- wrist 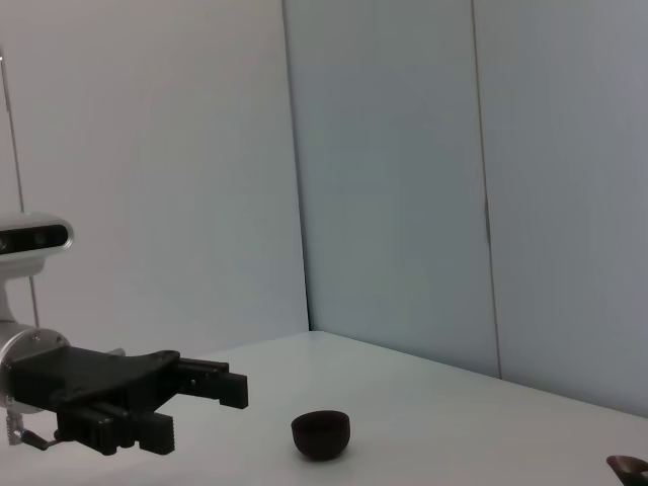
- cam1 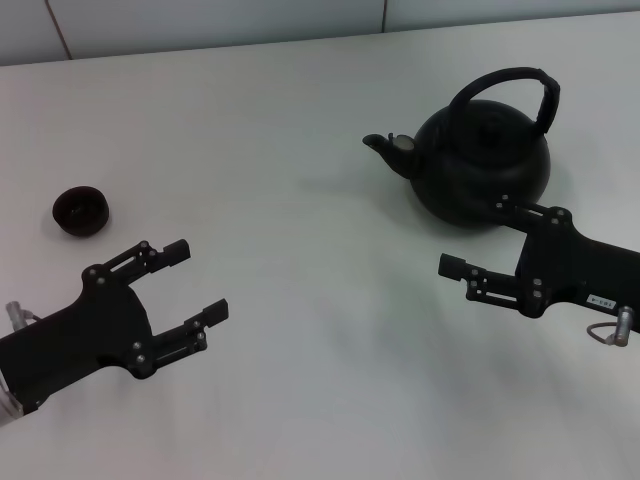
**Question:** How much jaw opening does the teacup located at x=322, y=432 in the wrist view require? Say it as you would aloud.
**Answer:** Five centimetres.

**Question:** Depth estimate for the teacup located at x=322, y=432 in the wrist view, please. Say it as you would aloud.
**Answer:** Fifty-one centimetres.

